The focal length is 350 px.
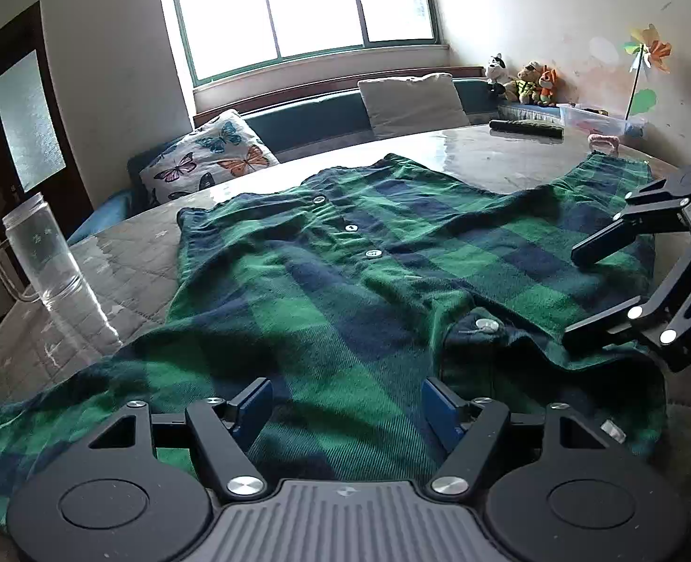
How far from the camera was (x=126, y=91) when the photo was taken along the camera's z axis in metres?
1.528

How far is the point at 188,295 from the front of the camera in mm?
262

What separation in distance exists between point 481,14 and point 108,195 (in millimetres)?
2818

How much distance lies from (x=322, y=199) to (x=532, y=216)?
0.227 metres

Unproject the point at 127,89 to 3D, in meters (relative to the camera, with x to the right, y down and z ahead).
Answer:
(-1.255, -1.129, 1.522)

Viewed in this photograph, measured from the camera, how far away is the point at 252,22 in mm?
2112

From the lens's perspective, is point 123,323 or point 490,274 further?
point 123,323

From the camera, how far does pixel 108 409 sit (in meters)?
0.173

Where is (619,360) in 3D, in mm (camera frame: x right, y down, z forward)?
(146, 40, 142)

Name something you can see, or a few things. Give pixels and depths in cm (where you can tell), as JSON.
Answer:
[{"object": "round table", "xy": [123, 270], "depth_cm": 38.6}, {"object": "clear plastic box", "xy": [600, 118]}]

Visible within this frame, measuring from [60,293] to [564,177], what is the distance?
68.2 centimetres

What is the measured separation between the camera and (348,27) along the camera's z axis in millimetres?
2308

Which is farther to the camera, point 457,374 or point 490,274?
point 490,274

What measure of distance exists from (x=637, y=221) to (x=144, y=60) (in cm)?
224.3

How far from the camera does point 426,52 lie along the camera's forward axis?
2.442m

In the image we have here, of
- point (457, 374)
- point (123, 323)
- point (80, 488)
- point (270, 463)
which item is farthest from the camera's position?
point (123, 323)

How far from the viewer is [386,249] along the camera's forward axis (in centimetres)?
30.3

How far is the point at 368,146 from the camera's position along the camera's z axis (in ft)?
2.104
